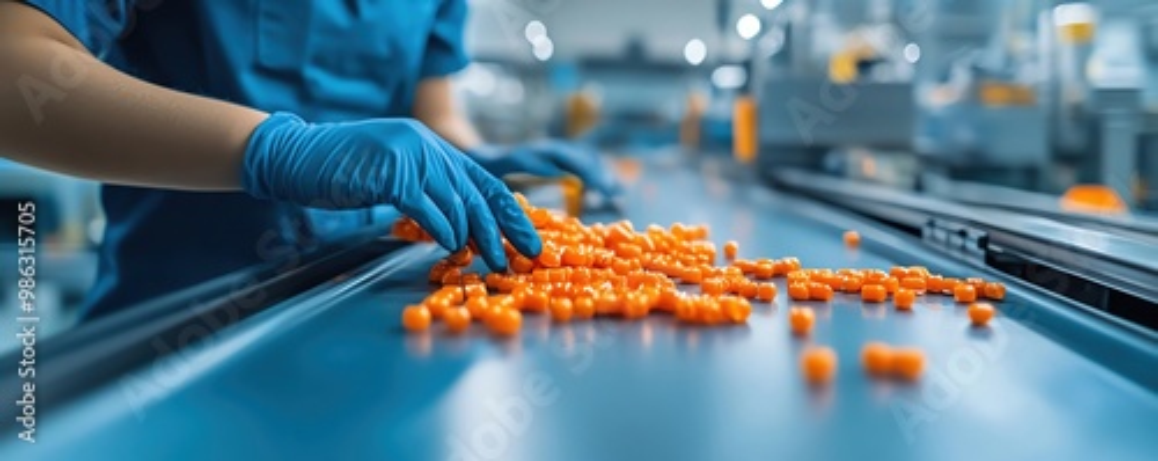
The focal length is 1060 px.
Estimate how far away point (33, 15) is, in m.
0.657
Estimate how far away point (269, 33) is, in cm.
87.4
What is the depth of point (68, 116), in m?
0.652
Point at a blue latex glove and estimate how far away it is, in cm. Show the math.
Location: (387, 179)
Endpoints: (251, 140), (538, 235)
Apparent span = sqrt((538 - 251)**2 + (235 - 140)**2) = 302 px
Actual span ~ 19.0 cm
Distance from the camera = focal length * actual span / apparent span = 1060 * 19.0 / 302 = 66.7 cm
